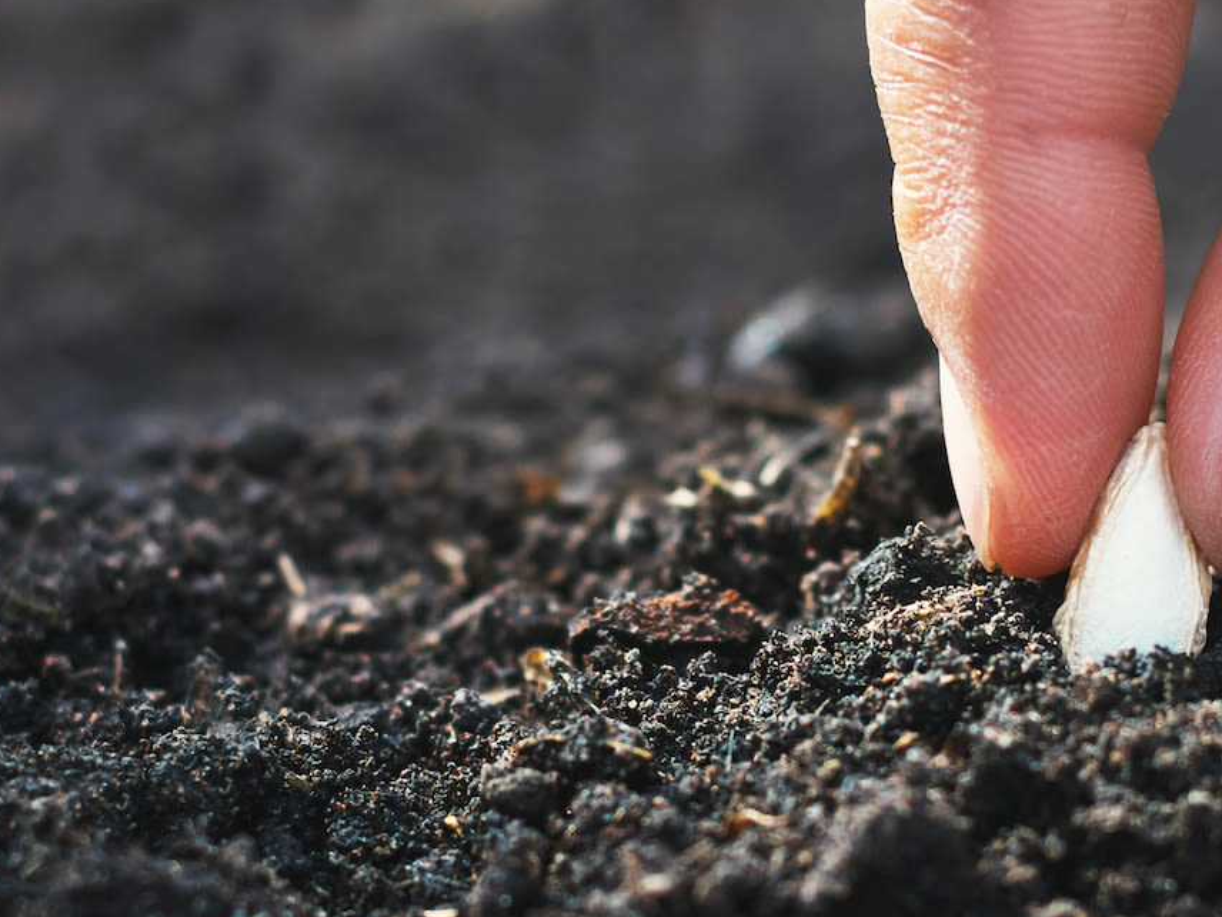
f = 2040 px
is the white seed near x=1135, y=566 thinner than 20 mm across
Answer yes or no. yes
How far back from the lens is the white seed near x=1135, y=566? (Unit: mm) about 118 mm
